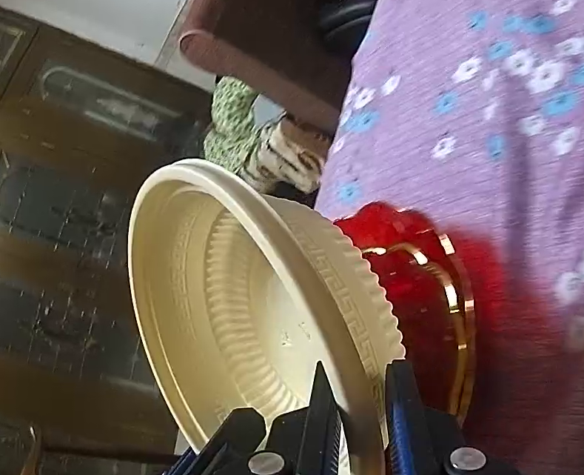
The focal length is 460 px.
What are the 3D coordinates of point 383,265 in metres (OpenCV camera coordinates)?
(0.059, 0.018, 0.288)

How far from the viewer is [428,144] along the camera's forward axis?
32.6 cm

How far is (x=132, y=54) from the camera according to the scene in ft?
10.279

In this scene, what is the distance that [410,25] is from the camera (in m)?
0.407

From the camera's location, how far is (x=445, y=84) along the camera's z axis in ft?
1.098

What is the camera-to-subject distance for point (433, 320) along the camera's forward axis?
245 millimetres

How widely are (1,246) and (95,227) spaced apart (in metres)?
0.691

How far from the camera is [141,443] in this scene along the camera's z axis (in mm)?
2879

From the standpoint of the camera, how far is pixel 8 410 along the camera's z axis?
247.7 centimetres

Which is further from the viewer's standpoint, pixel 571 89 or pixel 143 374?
pixel 143 374

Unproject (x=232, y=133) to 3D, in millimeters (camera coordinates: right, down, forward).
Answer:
(-281, -473, 2052)

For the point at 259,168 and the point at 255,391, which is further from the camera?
the point at 259,168

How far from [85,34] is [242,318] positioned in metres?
3.508

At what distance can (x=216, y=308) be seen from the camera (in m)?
0.211

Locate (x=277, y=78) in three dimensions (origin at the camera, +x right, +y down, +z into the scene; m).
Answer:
(-0.053, -0.497, 1.373)

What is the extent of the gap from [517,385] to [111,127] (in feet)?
10.875

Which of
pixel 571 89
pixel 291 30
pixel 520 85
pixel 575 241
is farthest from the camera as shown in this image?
pixel 291 30

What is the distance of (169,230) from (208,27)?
4.046 ft

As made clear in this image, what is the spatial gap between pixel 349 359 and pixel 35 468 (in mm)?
1044

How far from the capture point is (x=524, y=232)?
223 mm

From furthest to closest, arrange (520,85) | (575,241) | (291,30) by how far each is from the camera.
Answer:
1. (291,30)
2. (520,85)
3. (575,241)

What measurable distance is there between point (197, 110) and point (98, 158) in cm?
85.9

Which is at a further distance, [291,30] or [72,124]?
[72,124]
